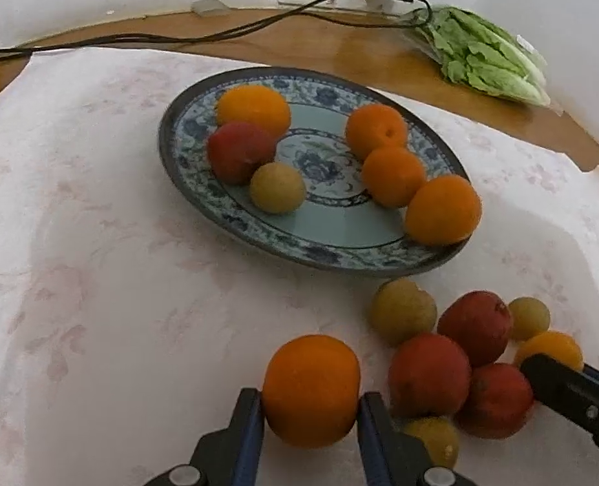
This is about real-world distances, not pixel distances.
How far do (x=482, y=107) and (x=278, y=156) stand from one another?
29.3 cm

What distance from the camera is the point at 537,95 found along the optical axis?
40.9 cm

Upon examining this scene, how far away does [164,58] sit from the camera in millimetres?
277

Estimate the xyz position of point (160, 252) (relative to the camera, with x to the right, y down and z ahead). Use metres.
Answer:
(-0.058, 0.003, 0.160)

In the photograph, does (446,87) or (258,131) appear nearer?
(258,131)

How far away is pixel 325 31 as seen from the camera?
1.332 ft

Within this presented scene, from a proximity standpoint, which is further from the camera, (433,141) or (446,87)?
(446,87)

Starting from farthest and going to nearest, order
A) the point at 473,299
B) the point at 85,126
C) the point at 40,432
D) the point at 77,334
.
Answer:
the point at 85,126 > the point at 473,299 > the point at 77,334 > the point at 40,432

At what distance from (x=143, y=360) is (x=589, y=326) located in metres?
0.25

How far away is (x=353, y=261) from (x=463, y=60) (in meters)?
0.38

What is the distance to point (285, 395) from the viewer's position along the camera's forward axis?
103 millimetres

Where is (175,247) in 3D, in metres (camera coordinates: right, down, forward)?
(-0.053, 0.001, 0.163)

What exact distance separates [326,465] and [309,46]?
36.8 centimetres

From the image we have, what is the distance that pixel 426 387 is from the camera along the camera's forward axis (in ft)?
0.40

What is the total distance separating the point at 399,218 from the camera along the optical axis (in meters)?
0.20

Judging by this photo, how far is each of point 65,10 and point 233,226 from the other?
0.34 metres

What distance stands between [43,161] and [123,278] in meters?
0.10

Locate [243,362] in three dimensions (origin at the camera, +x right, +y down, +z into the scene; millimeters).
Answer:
(-21, 43, 138)

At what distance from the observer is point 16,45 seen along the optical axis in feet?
0.93

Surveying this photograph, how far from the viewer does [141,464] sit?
105 mm

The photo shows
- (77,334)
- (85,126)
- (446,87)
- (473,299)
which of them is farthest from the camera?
(446,87)

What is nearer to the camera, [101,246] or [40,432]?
[40,432]

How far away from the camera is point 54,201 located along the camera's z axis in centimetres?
16.4
